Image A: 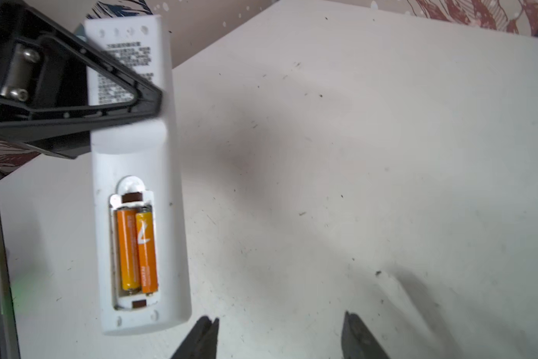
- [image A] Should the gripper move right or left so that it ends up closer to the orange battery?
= left
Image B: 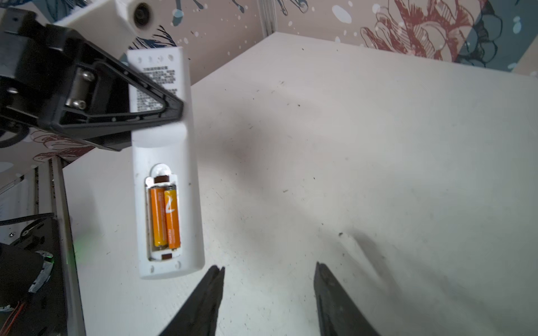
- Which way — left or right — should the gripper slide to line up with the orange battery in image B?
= left
